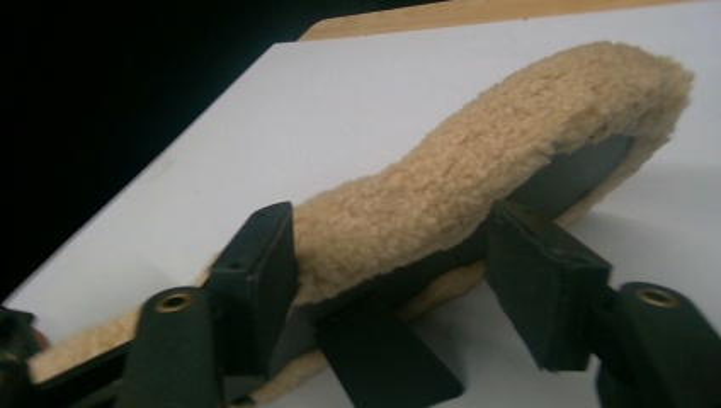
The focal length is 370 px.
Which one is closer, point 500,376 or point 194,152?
point 500,376

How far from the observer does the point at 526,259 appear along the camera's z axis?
0.079 m

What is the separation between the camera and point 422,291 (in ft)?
0.668

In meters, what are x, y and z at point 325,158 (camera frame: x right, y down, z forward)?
(-0.032, -0.042, 0.345)

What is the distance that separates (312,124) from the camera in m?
0.391

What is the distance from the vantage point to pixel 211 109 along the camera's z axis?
525 mm

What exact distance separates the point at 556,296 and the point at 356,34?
0.522 m

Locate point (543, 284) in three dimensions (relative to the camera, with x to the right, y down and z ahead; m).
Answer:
(0.036, 0.016, 0.073)

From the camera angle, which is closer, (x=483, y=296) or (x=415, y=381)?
(x=415, y=381)

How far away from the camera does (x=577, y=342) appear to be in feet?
0.230

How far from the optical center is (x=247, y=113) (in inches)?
18.68

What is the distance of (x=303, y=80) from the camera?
0.469 metres

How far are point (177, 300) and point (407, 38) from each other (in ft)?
1.415

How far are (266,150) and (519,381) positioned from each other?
31.8 centimetres

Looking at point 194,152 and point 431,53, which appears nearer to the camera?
point 431,53

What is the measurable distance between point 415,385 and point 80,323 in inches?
12.58

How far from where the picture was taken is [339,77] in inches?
17.14

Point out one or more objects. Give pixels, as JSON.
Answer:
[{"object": "fleece", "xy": [475, 186]}]
